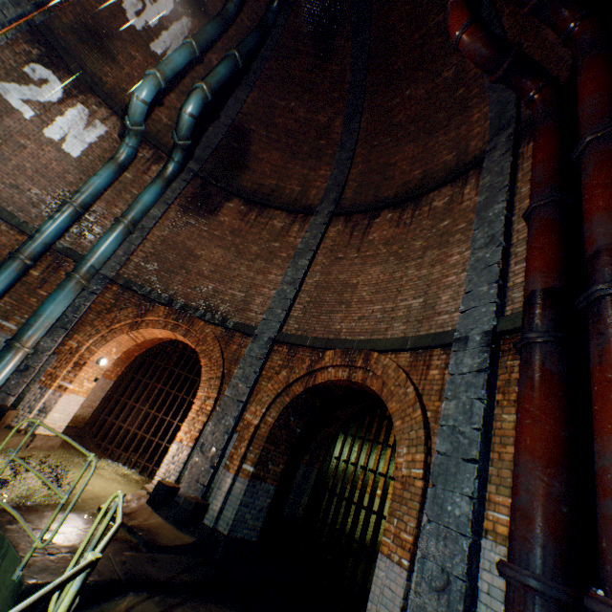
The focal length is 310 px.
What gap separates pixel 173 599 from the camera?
448 centimetres

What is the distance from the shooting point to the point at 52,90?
9.09m

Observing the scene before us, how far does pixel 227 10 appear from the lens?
420 inches

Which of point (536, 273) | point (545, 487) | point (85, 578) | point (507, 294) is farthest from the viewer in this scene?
point (507, 294)

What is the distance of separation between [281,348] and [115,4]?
12.4 metres

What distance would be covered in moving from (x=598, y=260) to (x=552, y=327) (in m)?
0.75

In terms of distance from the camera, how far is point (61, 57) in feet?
30.3

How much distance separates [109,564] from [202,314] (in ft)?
19.9

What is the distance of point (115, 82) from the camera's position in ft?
33.9

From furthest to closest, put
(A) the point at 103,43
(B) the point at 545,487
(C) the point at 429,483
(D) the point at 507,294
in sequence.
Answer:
(A) the point at 103,43
(D) the point at 507,294
(C) the point at 429,483
(B) the point at 545,487

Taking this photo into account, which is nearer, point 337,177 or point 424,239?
point 424,239

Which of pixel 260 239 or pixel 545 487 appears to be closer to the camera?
pixel 545 487

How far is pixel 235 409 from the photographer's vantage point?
7492mm

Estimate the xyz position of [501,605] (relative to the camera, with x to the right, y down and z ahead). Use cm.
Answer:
(185, 284, 290)

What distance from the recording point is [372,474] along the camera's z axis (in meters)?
10.8

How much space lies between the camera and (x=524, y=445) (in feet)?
9.02

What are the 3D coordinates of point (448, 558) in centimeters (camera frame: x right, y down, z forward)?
(156, 277, 335)

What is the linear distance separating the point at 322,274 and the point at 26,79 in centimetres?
1001

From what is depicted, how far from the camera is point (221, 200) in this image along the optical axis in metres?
11.4

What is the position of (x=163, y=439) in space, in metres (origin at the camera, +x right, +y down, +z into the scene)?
(-7.84, 7.32, 16.78)

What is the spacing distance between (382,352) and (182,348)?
323 inches

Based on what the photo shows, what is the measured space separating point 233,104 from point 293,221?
5.57 m

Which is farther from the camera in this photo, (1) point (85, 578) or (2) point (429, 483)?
(2) point (429, 483)
